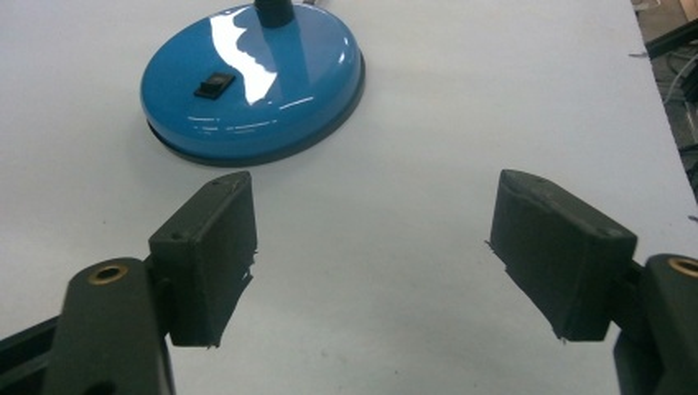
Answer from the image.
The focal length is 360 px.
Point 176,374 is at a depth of 13.7 centimeters.
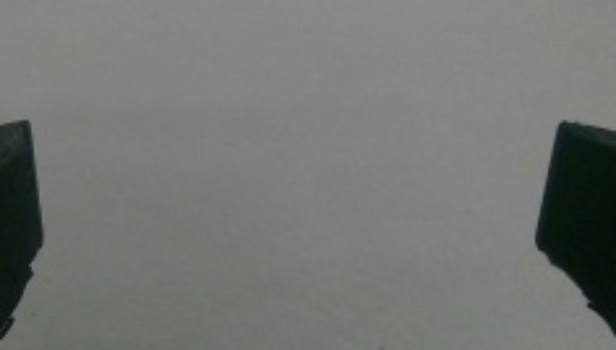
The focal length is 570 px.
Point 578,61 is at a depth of 25.1 centimeters.
